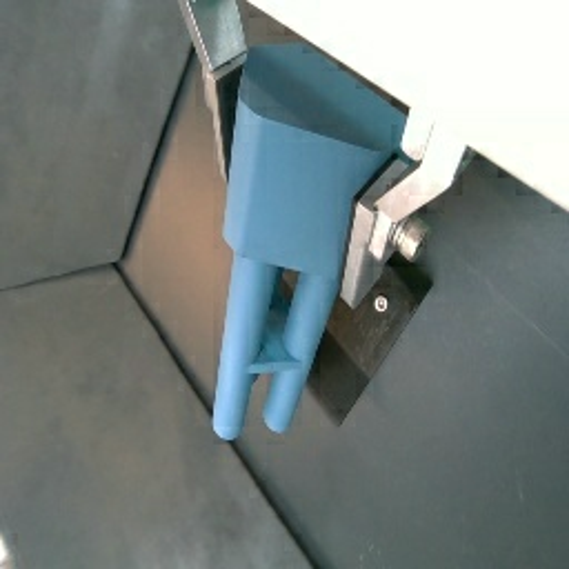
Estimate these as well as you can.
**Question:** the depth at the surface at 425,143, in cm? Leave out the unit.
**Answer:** 9

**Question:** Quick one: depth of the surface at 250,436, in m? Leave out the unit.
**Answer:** 0.37

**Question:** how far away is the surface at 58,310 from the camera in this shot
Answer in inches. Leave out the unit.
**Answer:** 17

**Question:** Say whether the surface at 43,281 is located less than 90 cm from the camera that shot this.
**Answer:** Yes.

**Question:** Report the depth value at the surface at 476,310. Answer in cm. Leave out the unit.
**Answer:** 25

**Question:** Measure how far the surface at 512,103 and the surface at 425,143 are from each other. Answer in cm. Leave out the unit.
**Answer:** 3

